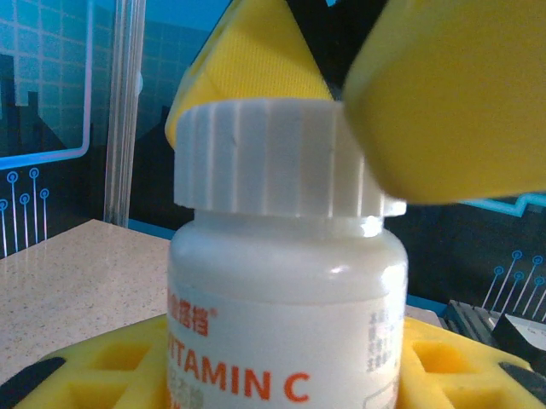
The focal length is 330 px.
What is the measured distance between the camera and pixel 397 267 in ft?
0.160

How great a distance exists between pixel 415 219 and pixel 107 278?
1.786 ft

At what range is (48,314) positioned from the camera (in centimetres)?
41.4

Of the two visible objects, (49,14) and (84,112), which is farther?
(84,112)

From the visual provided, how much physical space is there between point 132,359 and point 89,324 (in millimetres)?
417

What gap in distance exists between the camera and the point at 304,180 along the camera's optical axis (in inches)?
1.64

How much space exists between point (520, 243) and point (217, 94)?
701mm

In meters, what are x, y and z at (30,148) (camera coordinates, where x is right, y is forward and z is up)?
(-0.374, 0.507, 0.085)

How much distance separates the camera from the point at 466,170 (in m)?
0.032

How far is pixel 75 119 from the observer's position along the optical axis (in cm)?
58.0

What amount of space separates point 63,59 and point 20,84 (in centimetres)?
8.9

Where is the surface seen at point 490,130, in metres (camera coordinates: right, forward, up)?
(0.020, 0.030, 0.007)

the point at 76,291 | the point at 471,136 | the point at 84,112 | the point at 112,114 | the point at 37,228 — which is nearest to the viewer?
the point at 471,136

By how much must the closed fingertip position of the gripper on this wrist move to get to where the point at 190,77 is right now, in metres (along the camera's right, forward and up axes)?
(-0.026, 0.008, 0.073)

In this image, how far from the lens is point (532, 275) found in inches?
24.13

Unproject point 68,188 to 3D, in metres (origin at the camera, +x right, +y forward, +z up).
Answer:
(-0.374, 0.604, 0.028)

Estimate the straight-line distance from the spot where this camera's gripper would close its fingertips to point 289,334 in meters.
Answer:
0.056

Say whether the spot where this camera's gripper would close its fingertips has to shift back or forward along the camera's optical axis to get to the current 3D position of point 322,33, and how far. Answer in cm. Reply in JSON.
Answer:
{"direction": "forward", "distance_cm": 1.9}

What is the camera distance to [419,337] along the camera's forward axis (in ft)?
0.210

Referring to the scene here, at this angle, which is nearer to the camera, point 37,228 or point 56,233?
point 37,228

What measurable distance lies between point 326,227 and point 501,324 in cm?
65.0

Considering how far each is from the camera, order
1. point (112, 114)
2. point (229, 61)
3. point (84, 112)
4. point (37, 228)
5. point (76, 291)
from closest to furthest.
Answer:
1. point (229, 61)
2. point (76, 291)
3. point (37, 228)
4. point (84, 112)
5. point (112, 114)

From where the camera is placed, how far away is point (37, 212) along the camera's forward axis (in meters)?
0.548

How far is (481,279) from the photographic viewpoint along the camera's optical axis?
2.076ft

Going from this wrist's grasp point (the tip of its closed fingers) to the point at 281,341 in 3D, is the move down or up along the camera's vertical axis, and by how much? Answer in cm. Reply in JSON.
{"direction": "up", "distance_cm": 1.7}

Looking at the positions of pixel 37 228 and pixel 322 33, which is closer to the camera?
pixel 322 33

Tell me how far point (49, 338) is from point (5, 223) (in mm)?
225
